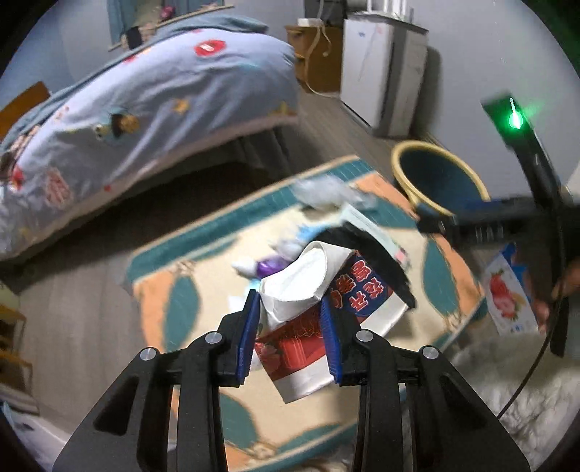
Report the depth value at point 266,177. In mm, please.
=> 728 mm
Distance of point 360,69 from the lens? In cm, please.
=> 78.3 cm
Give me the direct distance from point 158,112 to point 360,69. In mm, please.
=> 895 mm
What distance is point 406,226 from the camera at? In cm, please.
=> 35.6 cm
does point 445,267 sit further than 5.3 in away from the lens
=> yes
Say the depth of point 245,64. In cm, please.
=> 36.8 cm
